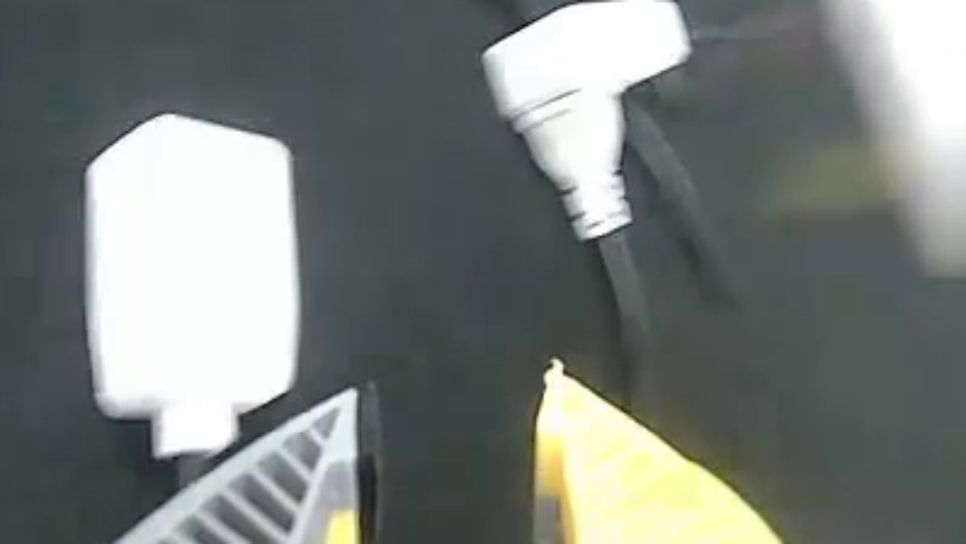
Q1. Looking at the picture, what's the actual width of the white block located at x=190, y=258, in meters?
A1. Approximately 0.036 m

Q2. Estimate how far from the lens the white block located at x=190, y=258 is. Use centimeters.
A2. Approximately 18.5 cm

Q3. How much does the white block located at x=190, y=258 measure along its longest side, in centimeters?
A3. Approximately 5.7 cm

